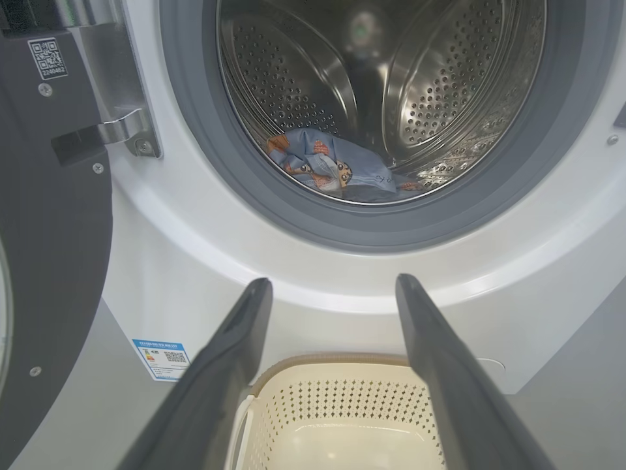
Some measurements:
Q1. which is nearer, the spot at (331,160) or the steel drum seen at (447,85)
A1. the spot at (331,160)

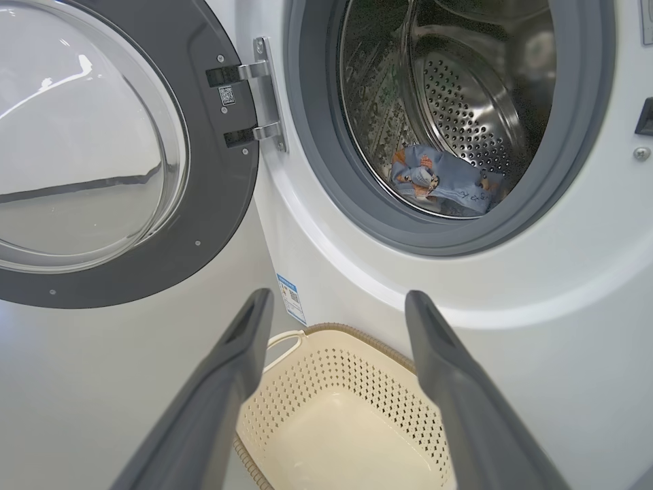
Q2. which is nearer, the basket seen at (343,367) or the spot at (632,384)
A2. the spot at (632,384)

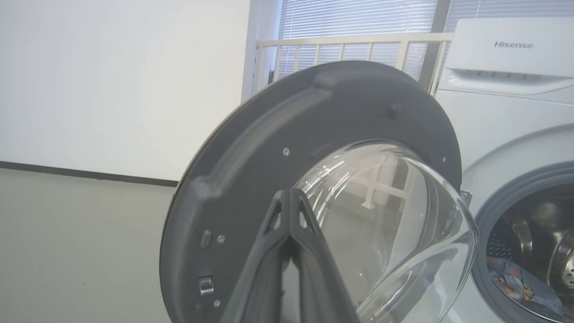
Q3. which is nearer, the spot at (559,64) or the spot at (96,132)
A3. the spot at (559,64)

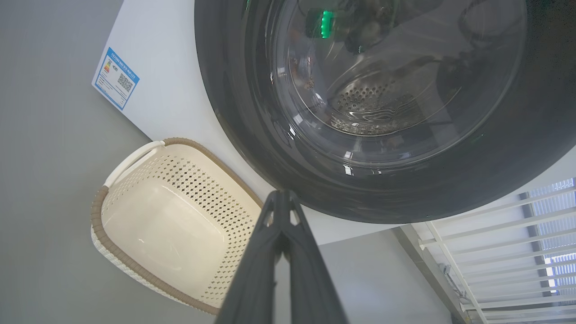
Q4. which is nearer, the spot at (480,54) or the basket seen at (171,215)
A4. the spot at (480,54)

